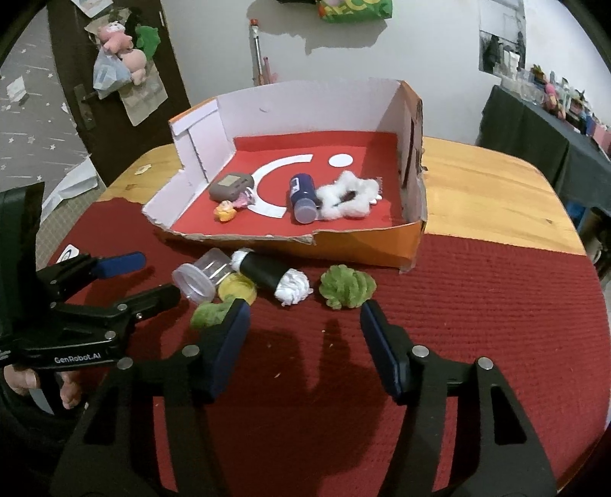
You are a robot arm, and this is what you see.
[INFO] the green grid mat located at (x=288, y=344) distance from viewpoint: Can't see any green grid mat.
[INFO] the red mat located at (x=477, y=325) z distance from camera: 0.136 meters.
